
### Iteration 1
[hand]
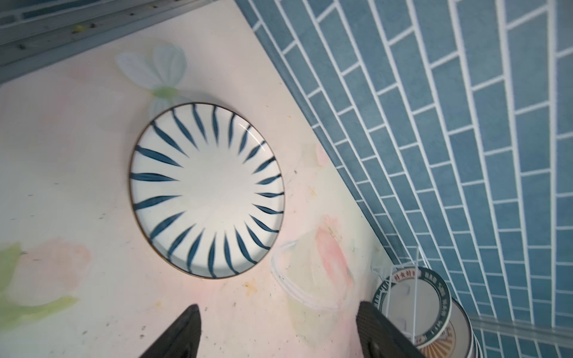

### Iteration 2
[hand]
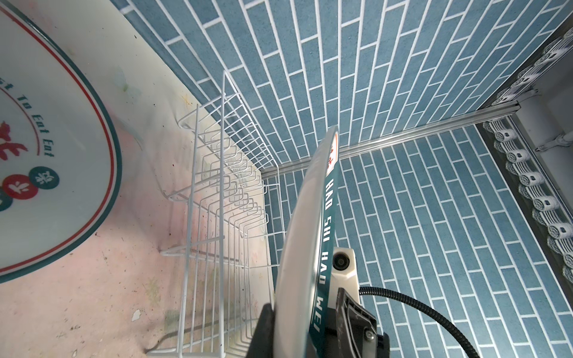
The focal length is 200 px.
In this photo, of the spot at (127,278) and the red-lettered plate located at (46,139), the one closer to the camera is the red-lettered plate located at (46,139).
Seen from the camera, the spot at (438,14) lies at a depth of 40.3 centimetres.
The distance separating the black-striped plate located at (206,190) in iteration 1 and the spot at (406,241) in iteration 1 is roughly 62.2 centimetres.
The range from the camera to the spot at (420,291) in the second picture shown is 66.2 centimetres.
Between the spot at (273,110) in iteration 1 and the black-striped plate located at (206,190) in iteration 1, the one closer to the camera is the black-striped plate located at (206,190) in iteration 1.
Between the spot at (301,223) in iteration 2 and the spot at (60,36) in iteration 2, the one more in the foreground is the spot at (301,223) in iteration 2.
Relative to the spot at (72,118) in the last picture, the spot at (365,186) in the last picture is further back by 60.0 centimetres.
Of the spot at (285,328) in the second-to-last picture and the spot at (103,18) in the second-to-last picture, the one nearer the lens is the spot at (103,18) in the second-to-last picture.
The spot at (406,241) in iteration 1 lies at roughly 61.8 centimetres from the camera.
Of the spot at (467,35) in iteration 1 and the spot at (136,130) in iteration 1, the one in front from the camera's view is the spot at (136,130) in iteration 1.
